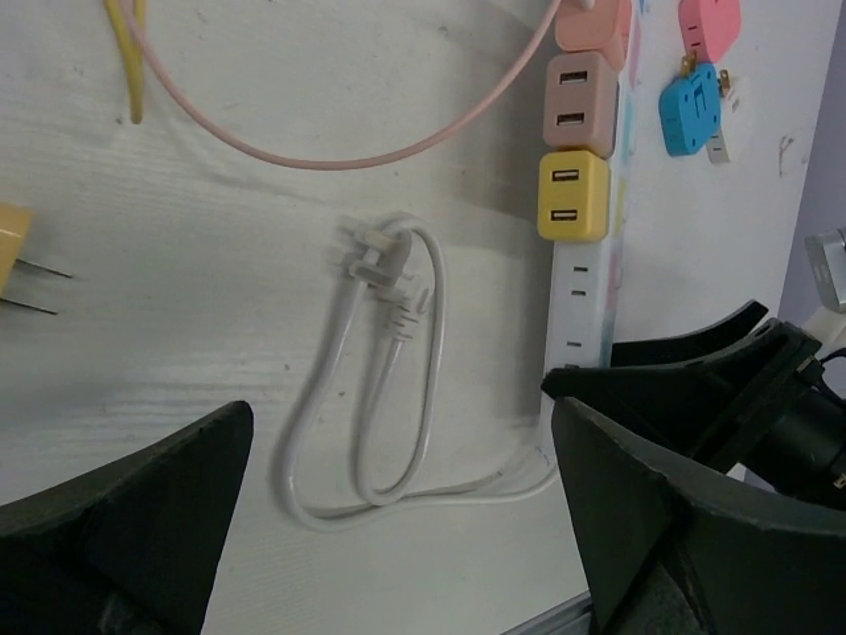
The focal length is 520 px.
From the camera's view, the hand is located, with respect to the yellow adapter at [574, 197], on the left.
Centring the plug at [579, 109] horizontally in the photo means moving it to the left.
